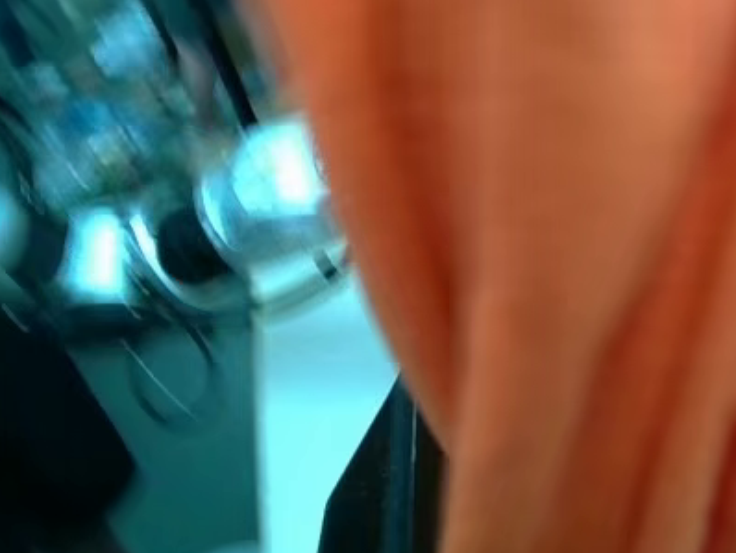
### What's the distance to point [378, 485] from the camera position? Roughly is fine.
The distance from the camera to point [378, 485] is 7 cm.

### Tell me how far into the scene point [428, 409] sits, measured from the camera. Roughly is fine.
The camera is separated from point [428, 409] by 7 cm.

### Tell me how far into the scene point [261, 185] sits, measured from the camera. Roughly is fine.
Looking through the camera, point [261, 185] is about 37 cm away.

